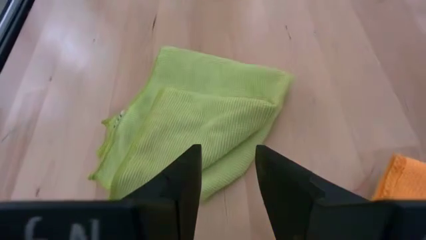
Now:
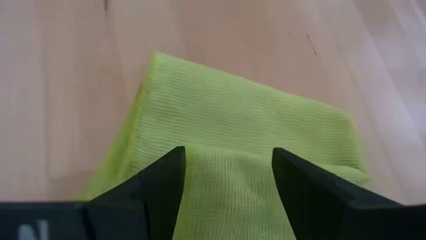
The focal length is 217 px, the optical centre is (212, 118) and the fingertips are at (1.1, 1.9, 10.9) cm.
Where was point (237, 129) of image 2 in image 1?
[201, 82]
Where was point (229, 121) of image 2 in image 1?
[197, 77]
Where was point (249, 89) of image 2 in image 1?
[216, 63]
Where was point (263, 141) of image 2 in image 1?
[214, 87]
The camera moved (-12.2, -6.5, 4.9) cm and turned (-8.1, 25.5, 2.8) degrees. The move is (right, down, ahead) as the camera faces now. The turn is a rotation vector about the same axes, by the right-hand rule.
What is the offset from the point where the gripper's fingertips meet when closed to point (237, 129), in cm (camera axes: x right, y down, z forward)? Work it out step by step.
Match in image 1: (201, 82)
Lens distortion: small
Corrected for the turn = (201, 82) rotated by (8.1, -25.5, -2.8) degrees = (89, 45)
Parallax in x = 89 − 237 = -148 px
Pixels from centre = 89 − 212 = -123 px
Depth = (focal length × move right − pixels from centre × move ahead) ÷ parallax = (217 × (-12.2) − (-123) × 4.9) ÷ (-148) = (-2647.4 − (-602.7)) ÷ (-148) = -2044.7 ÷ (-148) = 13.8 cm
Right of the camera = (x − centre x) × depth ÷ focal length = (237 − 212) × 13.8 ÷ 217 = 1.6 cm
Down from the camera = (y − centre y) × depth ÷ focal length = (129 − 118) × 13.8 ÷ 217 = 0.7 cm
Offset = (right, down, depth) − fingertips = (1.6, 0.7, 13.8) − (1.1, 1.9, 10.9) = (0.5, -1.2, 2.9) cm
Between the fingers? no
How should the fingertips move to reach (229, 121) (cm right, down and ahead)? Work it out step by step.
Match in image 1: (197, 77)
Lens distortion: small
Corrected for the turn = (197, 77) rotated by (8.1, -25.5, -2.8) degrees = (83, 38)
Parallax in x = 83 − 229 = -146 px
Pixels from centre = 83 − 212 = -129 px
Depth = (focal length × move right − pixels from centre × move ahead) ÷ parallax = (217 × (-12.2) − (-129) × 4.9) ÷ (-146) = (-2647.4 − (-632.1)) ÷ (-146) = -2015.3 ÷ (-146) = 13.8 cm
Right of the camera = (x − centre x) × depth ÷ focal length = (229 − 212) × 13.8 ÷ 217 = 1.1 cm
Down from the camera = (y − centre y) × depth ÷ focal length = (121 − 118) × 13.8 ÷ 217 = 0.2 cm
Offset = (right, down, depth) − fingertips = (1.1, 0.2, 13.8) − (1.1, 1.9, 10.9) = (0.0, -1.7, 2.9) cm
Between the fingers? no
